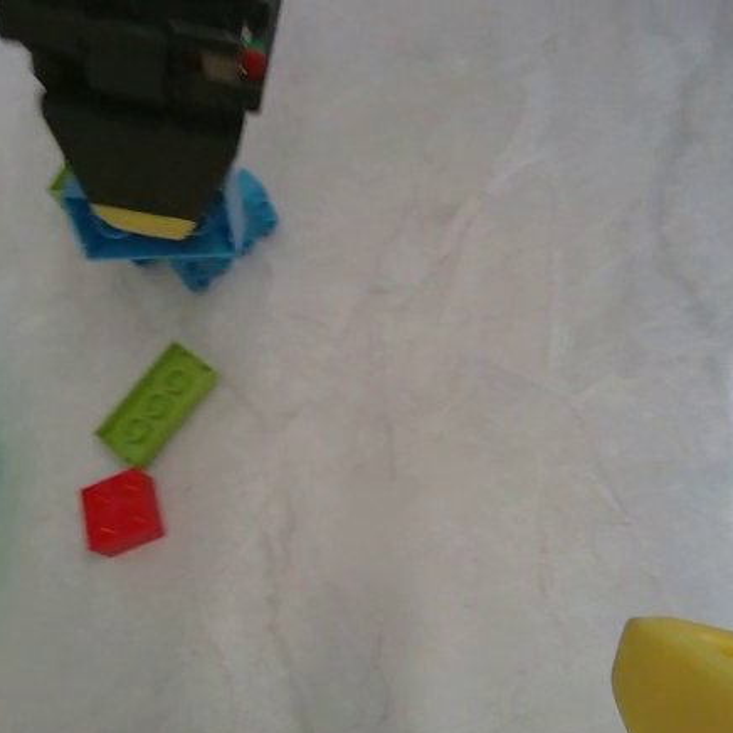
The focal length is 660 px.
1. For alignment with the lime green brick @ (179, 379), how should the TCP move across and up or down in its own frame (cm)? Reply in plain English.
It's 5.1 centimetres left and 6.3 centimetres down in the gripper's frame.
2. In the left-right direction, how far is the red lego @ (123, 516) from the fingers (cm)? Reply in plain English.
Best guess: 7.2 centimetres left.
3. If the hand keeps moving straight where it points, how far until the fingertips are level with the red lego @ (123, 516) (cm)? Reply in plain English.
About 18.3 centimetres along the axis.
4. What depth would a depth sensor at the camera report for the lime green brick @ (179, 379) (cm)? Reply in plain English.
Roughly 33.7 centimetres.
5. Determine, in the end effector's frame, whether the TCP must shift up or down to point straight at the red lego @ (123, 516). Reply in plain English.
In the end effector's frame, the vertical direction toward the red lego @ (123, 516) is down.
